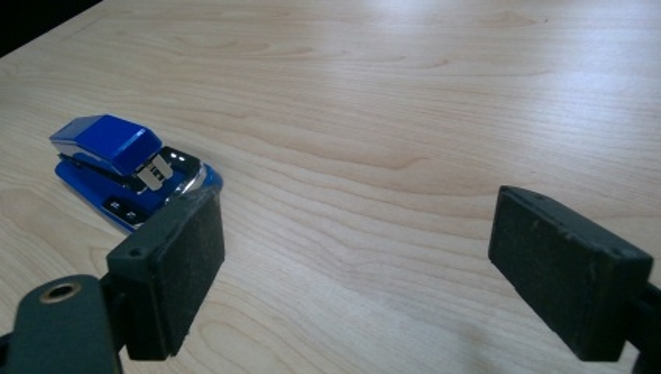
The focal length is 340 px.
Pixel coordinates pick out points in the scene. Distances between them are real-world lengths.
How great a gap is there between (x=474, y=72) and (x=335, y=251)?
157mm

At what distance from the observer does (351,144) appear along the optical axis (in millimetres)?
208

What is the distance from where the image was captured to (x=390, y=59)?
10.20 inches

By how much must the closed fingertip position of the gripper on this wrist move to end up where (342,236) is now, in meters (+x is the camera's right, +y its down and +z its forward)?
(-0.003, 0.018, 0.055)

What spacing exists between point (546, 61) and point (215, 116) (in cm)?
23.4

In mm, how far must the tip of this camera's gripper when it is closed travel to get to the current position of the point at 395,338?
58

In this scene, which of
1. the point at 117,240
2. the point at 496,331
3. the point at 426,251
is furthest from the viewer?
the point at 117,240

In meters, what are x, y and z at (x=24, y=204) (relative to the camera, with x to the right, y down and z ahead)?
(-0.219, 0.013, 0.241)

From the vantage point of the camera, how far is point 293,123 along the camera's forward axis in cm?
23.4

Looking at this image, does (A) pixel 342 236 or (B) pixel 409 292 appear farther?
(A) pixel 342 236

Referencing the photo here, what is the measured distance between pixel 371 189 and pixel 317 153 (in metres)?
0.046

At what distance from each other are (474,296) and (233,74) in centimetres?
26.1

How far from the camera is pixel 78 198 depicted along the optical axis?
232 mm

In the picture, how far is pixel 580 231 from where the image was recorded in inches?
2.69

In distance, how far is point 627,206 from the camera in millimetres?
146

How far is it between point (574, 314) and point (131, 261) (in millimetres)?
86

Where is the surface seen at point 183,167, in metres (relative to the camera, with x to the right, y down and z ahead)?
(-0.085, -0.011, 0.196)

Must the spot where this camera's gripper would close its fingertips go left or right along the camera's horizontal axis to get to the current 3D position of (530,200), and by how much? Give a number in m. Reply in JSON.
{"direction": "right", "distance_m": 0.041}

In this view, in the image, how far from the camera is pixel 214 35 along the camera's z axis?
1.193ft

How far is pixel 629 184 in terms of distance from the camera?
15.2 cm

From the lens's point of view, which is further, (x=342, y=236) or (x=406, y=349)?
(x=342, y=236)

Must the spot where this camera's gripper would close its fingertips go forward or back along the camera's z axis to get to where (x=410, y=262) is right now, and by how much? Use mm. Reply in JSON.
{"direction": "forward", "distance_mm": 38}

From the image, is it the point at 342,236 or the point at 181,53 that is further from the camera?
the point at 181,53

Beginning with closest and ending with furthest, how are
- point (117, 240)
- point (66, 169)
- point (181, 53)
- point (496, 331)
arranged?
1. point (496, 331)
2. point (117, 240)
3. point (66, 169)
4. point (181, 53)

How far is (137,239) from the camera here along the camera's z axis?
68mm

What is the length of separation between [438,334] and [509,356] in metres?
0.024

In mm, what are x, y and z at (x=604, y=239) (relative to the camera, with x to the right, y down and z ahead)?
(53, 10, 65)
